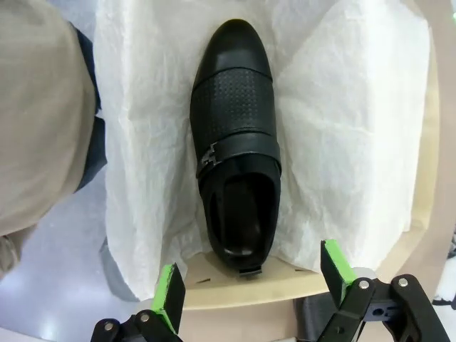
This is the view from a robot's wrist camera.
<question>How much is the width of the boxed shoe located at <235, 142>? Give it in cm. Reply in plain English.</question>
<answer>The breadth of the boxed shoe located at <235, 142> is about 7.8 cm.</answer>
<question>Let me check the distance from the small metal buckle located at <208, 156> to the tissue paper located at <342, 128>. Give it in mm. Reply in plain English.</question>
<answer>The actual distance between the small metal buckle located at <208, 156> and the tissue paper located at <342, 128> is close to 127 mm.</answer>
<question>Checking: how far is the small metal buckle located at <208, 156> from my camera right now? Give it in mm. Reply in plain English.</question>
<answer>Looking through the camera, the small metal buckle located at <208, 156> is about 228 mm away.</answer>
